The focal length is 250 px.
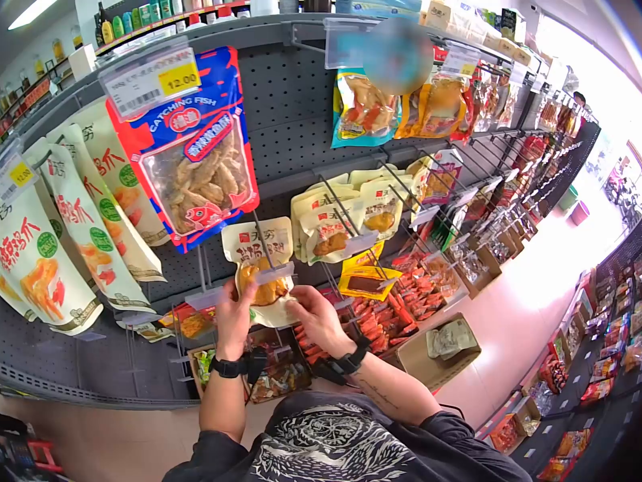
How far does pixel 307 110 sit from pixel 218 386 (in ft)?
1.69

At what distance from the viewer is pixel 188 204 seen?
290 mm

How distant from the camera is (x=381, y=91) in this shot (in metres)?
0.35

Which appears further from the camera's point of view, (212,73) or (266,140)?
(266,140)

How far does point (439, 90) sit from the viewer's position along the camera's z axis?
14.74 inches

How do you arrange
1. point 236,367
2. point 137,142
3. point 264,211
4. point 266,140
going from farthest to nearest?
1. point 264,211
2. point 266,140
3. point 236,367
4. point 137,142

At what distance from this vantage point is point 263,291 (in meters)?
0.41

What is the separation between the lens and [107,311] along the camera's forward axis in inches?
21.34

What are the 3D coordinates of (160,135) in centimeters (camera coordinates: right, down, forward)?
(-17.4, -11.6, 21.0)

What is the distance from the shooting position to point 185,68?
0.11 metres

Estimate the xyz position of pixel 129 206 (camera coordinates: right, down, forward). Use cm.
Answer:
(-26.1, -4.7, 26.0)

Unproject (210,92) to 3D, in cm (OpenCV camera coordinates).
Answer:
(-12.3, -16.9, 22.3)

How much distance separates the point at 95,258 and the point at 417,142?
0.70 meters

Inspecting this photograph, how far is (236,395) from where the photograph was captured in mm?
362

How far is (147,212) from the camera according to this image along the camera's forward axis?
0.955ft

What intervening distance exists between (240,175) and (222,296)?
0.20 metres

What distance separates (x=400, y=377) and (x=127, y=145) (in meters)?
0.52

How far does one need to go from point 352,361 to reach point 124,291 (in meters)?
0.36

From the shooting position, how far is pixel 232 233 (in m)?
0.42

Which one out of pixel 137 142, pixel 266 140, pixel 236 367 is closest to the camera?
pixel 137 142

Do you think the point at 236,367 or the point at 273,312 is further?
the point at 273,312

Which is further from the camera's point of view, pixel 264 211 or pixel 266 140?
pixel 264 211

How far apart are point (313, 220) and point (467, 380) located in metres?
1.76
